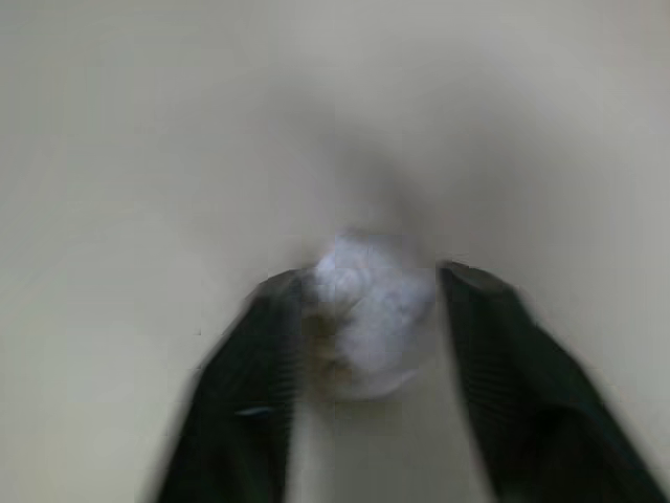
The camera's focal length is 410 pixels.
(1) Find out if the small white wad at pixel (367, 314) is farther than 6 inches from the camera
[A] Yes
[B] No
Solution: [B] No
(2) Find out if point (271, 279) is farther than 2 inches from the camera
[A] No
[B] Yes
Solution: [B] Yes
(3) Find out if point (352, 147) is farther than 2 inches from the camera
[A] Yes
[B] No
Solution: [A] Yes
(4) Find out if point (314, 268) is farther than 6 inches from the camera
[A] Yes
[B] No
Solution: [B] No
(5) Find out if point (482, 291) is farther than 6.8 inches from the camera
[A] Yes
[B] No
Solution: [B] No
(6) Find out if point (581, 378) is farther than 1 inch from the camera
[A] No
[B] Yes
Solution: [B] Yes
